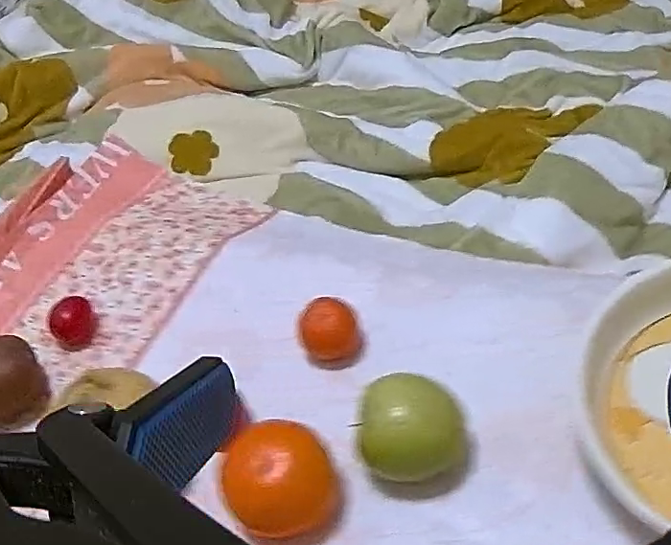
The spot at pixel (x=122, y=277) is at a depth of 49.9 cm.
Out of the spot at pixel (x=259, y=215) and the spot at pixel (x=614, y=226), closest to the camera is the spot at pixel (x=259, y=215).
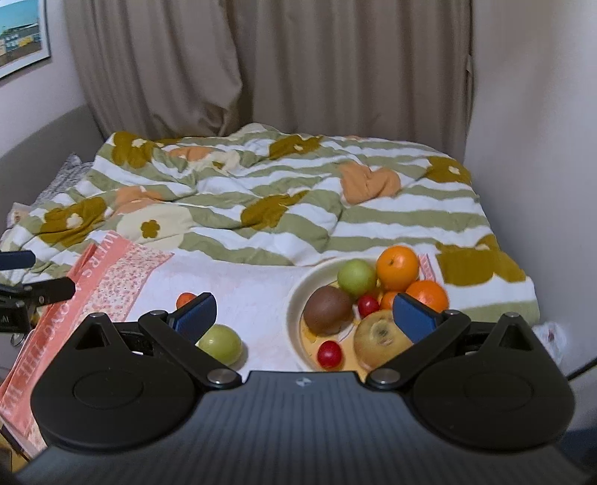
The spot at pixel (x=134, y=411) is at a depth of 3.9 cm.
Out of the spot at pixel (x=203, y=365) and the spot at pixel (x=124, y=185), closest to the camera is the spot at pixel (x=203, y=365).
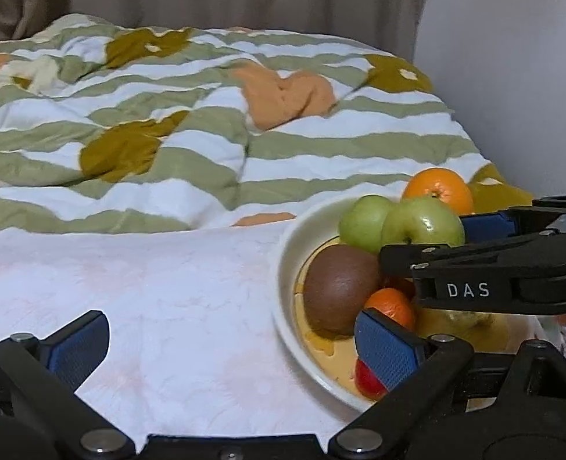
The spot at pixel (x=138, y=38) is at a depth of 101.7 cm.
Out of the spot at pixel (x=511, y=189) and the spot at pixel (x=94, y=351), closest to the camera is the spot at pixel (x=94, y=351).
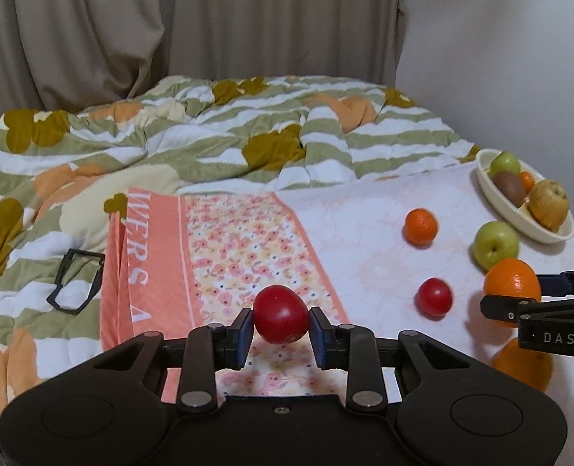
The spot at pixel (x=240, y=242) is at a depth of 26.6 cm.
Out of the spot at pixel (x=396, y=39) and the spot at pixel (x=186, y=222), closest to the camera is the spot at pixel (x=186, y=222).
